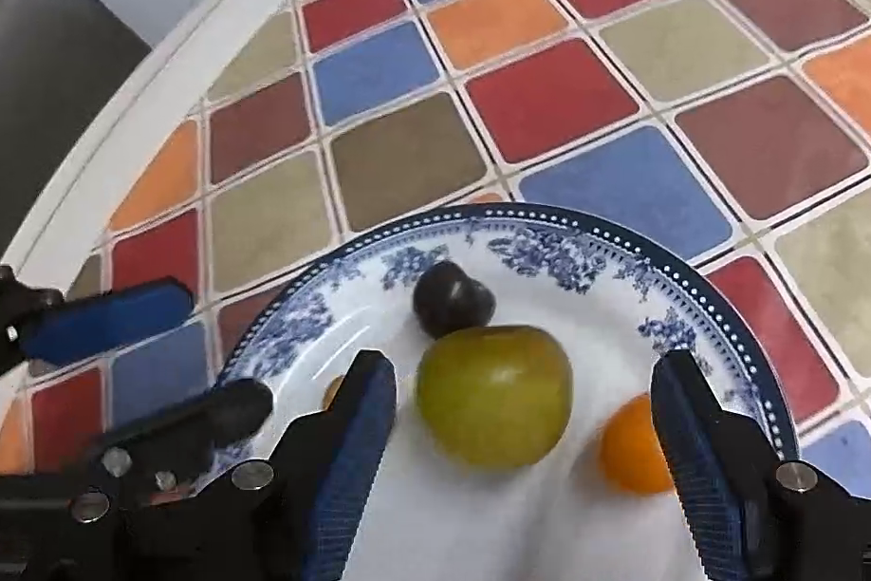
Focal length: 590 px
**Question:** For a two-finger grasp, how wide is the large green fruit, in m? Roughly is fine.
**Answer:** 0.04 m

